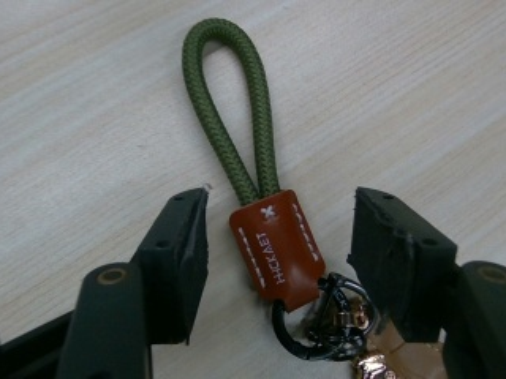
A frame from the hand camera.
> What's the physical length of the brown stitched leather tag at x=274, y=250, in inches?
1.5 in.
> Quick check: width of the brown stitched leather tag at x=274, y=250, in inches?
1.0 in.
